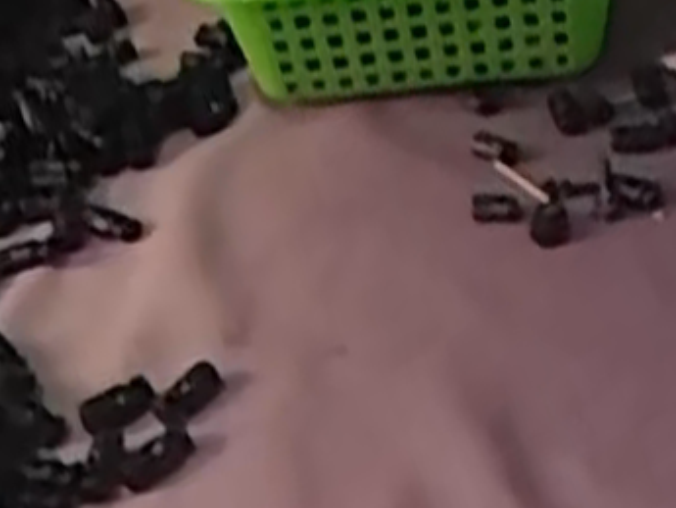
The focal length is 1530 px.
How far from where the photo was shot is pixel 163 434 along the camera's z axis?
22.40 inches

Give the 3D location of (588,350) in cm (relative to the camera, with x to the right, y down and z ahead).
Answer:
(9.4, 3.6, 57.5)

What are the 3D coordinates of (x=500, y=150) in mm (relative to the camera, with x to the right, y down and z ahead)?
(74, -47, 692)

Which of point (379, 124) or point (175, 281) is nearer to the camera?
point (175, 281)

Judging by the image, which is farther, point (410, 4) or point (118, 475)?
point (410, 4)

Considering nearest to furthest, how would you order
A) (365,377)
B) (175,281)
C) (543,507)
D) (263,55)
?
(543,507) → (365,377) → (175,281) → (263,55)

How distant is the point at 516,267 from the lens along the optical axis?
625 millimetres

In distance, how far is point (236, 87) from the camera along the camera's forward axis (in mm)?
790

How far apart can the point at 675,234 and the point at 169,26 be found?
352 mm

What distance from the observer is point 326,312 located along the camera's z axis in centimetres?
61.6

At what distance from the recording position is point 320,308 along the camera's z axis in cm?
61.8

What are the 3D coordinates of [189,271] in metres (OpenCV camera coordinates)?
(-0.063, 0.007, 0.656)

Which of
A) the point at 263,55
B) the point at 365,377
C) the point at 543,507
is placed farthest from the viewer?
the point at 263,55

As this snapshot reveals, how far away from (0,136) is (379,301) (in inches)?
8.67

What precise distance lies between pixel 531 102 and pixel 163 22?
0.243m

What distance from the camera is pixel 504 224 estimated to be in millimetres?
648

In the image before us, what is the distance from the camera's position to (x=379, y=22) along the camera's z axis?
716 mm

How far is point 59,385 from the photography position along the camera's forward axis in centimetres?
60.2

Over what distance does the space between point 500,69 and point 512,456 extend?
25.5 cm

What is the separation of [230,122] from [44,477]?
0.259m

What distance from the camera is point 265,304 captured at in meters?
0.628

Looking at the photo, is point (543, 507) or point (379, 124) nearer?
point (543, 507)

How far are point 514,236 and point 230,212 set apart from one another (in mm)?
129
